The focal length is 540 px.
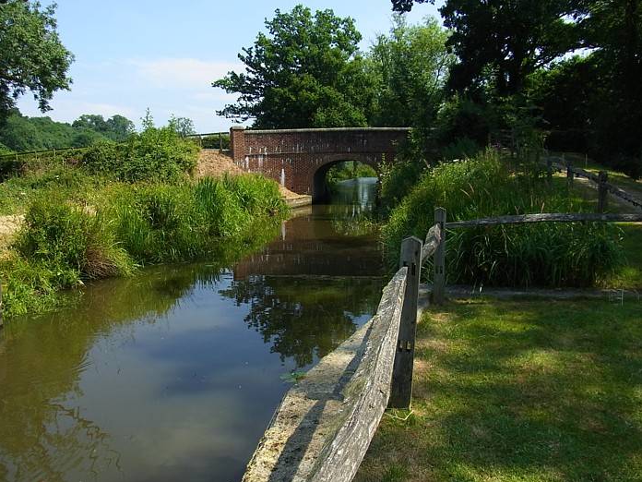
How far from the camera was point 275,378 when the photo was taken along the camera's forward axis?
591cm

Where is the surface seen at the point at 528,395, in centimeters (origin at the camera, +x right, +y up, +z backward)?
(148, -111, -386)

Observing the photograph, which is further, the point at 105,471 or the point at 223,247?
the point at 223,247

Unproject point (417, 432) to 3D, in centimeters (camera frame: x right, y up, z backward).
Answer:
(61, -121, -342)

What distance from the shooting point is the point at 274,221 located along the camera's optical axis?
65.9 feet

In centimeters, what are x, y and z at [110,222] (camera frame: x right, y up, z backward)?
(-419, 38, -1072)

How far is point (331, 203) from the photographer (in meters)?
28.8

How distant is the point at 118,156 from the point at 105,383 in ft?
60.9

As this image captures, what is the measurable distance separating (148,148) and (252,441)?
1976 cm

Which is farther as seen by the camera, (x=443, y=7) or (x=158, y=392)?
(x=443, y=7)

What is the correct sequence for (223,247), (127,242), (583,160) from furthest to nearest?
1. (583,160)
2. (223,247)
3. (127,242)

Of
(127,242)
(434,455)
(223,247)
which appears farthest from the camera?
(223,247)

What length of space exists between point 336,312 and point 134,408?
3.66 meters

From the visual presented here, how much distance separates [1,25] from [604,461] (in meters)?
26.5

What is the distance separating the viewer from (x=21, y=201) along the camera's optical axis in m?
14.6

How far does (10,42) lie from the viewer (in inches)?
897

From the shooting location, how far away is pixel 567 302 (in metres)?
6.05

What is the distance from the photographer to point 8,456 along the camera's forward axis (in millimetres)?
4479

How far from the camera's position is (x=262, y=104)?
4063cm

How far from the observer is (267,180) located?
2363 centimetres

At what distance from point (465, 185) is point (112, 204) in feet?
24.3

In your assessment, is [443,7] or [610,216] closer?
[610,216]

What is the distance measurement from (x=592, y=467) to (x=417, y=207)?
6.74 m
